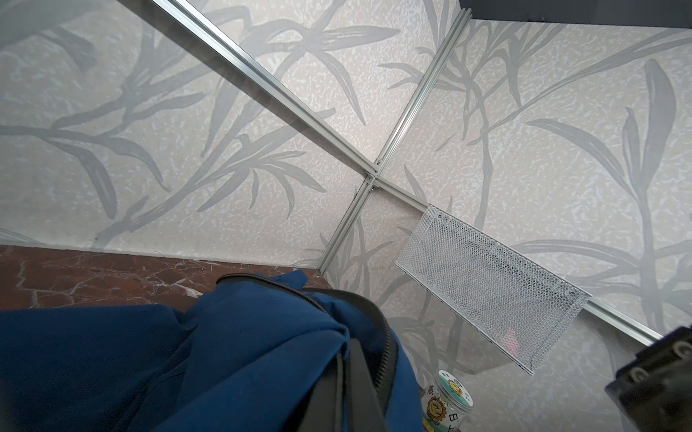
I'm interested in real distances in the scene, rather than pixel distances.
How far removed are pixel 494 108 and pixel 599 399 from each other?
0.674 m

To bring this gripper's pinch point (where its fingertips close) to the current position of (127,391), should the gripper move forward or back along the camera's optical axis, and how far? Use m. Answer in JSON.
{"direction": "forward", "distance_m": 0.147}

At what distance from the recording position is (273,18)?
45.8 centimetres

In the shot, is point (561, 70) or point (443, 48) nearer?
point (561, 70)

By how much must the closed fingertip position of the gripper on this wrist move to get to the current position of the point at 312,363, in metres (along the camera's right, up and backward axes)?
(-0.009, 0.010, 0.022)

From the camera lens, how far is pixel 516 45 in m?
0.699

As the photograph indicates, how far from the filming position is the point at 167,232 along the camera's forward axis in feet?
1.652

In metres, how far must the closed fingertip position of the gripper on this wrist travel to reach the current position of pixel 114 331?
0.341

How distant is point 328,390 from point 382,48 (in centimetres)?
76.0

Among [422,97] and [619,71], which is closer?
[619,71]

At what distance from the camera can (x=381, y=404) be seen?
3.50 inches

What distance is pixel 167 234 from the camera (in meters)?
0.504

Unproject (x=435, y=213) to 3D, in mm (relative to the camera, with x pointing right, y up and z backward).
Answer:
(243, 5, -651)

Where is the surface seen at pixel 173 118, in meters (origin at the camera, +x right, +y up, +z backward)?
(-0.302, 0.160, -0.428)

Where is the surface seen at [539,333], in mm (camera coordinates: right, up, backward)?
(396, -226, -495)

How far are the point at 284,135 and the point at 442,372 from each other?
61.2 cm

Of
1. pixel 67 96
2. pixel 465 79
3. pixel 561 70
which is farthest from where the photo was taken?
pixel 465 79

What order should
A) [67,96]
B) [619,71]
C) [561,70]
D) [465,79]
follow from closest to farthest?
[67,96] → [619,71] → [561,70] → [465,79]

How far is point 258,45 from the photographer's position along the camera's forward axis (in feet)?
1.518

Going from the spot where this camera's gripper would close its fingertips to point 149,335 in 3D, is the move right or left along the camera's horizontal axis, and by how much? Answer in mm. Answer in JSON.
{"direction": "left", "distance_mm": 245}

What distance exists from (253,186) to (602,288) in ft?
2.627

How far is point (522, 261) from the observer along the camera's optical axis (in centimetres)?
54.6

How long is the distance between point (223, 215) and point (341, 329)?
55.9 cm

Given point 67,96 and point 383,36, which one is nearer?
point 67,96

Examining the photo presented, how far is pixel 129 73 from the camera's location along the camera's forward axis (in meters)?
0.366

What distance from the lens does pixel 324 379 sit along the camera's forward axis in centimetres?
7.1

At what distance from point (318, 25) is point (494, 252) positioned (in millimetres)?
634
